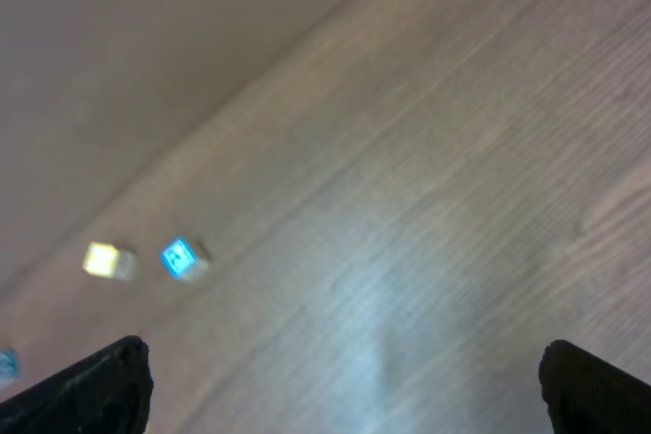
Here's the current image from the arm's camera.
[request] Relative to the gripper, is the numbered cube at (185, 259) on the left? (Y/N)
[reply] Y.
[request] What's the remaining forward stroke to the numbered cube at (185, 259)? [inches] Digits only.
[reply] 10.5
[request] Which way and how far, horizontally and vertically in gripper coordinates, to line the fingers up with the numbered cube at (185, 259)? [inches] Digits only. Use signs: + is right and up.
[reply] (-6.8, -5.3)
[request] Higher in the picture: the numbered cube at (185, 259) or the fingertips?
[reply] The numbered cube at (185, 259).
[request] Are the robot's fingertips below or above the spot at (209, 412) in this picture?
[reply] Above.
